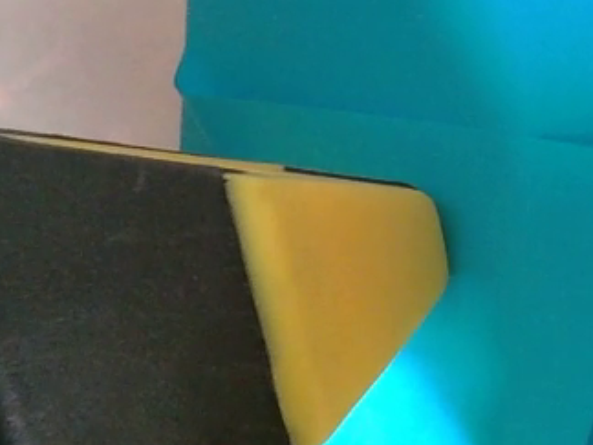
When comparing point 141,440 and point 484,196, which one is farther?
point 484,196

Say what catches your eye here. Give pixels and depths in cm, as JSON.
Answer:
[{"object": "teal sheet", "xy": [498, 21], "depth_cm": 10.2}]

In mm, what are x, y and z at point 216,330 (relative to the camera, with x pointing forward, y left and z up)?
(81, 9, -12)

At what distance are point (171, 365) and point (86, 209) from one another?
0.019 m

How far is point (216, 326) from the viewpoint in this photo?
0.265 ft

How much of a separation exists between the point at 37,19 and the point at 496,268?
5.10 inches

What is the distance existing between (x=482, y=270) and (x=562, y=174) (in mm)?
18

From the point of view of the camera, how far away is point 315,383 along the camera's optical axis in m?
0.084

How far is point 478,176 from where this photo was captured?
10.7 centimetres

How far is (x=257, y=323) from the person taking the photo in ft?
0.269

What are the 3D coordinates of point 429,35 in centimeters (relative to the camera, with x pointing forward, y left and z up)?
(11.0, -2.0, 2.8)

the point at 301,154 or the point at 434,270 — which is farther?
the point at 301,154

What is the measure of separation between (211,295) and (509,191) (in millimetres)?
48

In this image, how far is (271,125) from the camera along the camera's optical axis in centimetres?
13.2

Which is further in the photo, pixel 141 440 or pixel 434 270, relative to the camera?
pixel 434 270

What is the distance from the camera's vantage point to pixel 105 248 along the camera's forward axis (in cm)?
7.8

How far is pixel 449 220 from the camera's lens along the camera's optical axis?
11.1 cm

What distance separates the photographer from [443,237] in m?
0.112
